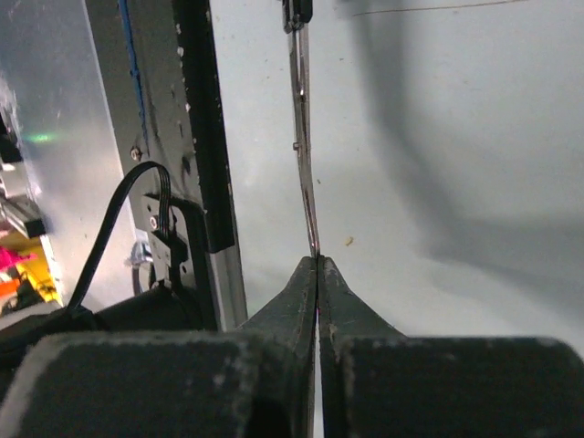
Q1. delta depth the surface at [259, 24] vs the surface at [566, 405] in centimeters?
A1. About 15.7 cm.

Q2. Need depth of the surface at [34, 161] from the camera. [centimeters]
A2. About 57.3 cm.

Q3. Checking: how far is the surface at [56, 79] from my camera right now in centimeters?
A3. About 40.7 cm.

